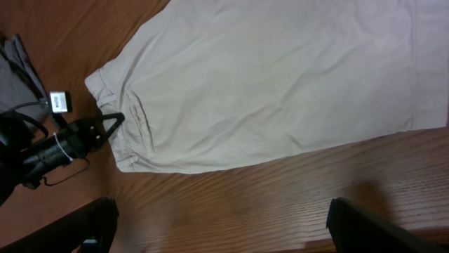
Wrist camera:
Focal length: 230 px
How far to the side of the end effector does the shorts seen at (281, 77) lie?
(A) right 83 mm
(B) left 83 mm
(A)
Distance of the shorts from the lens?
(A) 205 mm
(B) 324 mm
(B)
